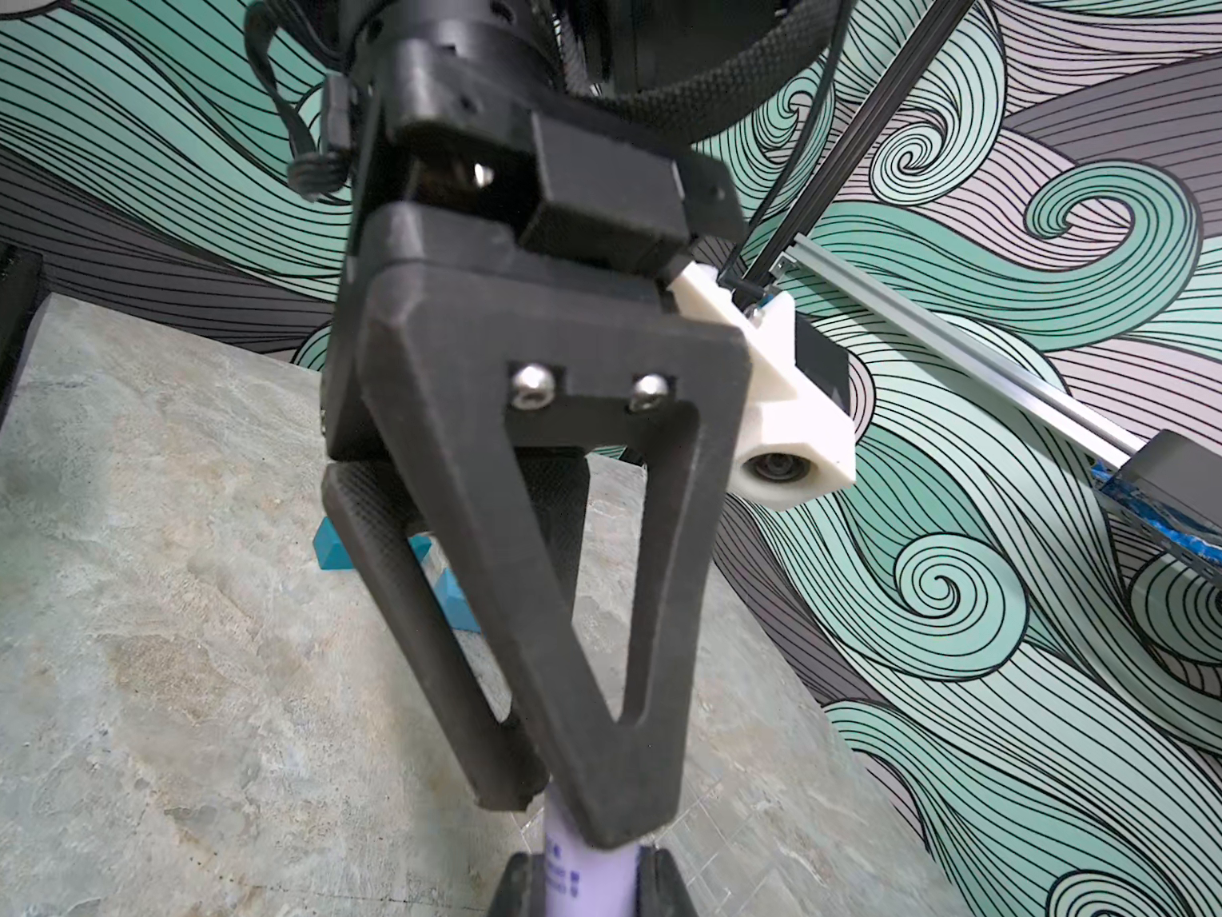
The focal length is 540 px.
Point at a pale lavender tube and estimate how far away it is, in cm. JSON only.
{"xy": [588, 877], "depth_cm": 8.0}
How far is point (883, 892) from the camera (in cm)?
44.8
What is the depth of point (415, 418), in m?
0.070
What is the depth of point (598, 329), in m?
0.083
